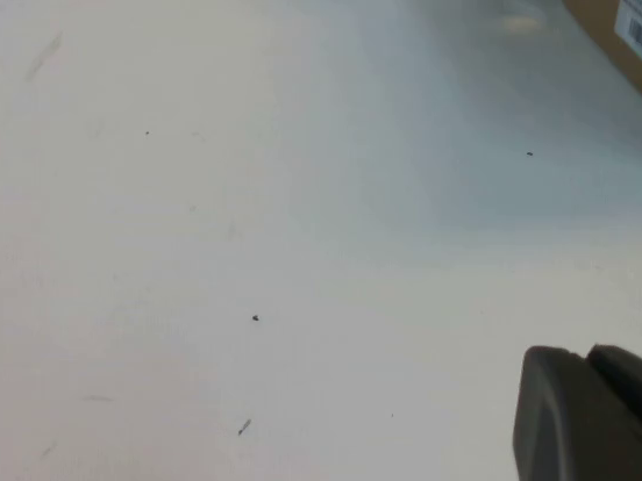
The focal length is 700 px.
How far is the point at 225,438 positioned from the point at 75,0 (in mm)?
394

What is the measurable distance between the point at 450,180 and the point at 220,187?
4.42 inches

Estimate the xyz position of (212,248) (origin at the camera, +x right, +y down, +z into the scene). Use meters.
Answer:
(-0.049, 0.003, 0.314)

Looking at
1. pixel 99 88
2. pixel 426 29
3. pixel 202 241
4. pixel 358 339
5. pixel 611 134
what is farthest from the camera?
pixel 426 29

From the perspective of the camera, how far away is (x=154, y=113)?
0.40 meters

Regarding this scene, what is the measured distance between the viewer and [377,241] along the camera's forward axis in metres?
0.31

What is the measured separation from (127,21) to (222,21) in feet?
0.22

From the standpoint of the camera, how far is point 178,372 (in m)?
0.26

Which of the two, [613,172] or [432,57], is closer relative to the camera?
[613,172]

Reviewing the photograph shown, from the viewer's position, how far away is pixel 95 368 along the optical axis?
26.6cm

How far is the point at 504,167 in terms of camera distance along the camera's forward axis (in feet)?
1.15

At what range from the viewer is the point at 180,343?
0.898 ft

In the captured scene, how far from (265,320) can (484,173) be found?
0.451 feet

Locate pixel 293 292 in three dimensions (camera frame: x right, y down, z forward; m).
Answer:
(-0.011, 0.022, 0.292)

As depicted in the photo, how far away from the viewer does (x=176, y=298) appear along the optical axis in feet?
0.96

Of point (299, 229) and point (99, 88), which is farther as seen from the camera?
point (99, 88)

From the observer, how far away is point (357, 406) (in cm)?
24.9

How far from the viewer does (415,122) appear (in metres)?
0.38

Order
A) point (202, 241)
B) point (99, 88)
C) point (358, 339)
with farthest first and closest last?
1. point (99, 88)
2. point (202, 241)
3. point (358, 339)

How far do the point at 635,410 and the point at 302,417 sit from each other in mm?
170

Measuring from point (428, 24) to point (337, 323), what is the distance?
0.26 m

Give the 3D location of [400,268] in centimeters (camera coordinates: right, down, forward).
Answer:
(3.4, 1.2, 30.0)

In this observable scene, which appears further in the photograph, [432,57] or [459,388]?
[432,57]
